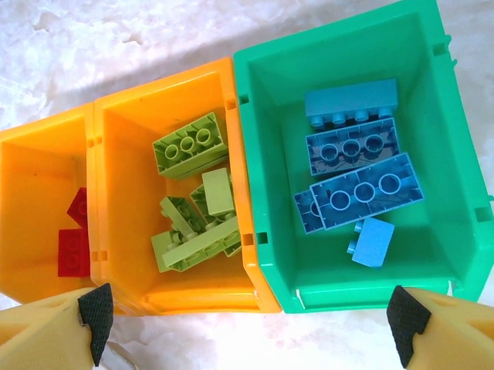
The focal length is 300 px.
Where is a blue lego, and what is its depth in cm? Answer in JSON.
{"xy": [374, 189], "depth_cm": 19.1}
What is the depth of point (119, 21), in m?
0.348
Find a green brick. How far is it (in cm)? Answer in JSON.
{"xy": [196, 146], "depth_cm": 25.8}
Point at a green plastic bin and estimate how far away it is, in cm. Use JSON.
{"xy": [441, 246], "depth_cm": 19.8}
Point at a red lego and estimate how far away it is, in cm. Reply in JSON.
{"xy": [74, 265], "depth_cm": 30.3}
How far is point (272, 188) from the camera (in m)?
0.199
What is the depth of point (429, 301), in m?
0.078
